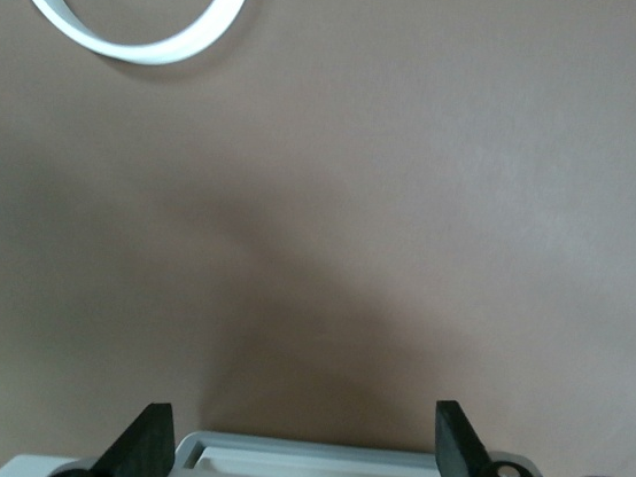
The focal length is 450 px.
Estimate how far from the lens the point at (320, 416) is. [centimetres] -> Approximately 37.2 cm.
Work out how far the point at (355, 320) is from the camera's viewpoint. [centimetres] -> Around 35.1 cm.
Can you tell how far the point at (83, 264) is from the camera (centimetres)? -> Around 36.4 cm.
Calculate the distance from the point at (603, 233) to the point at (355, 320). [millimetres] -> Looks like 196 mm.
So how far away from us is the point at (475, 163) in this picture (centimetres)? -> That's 31.8 cm.
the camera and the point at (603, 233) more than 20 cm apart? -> yep
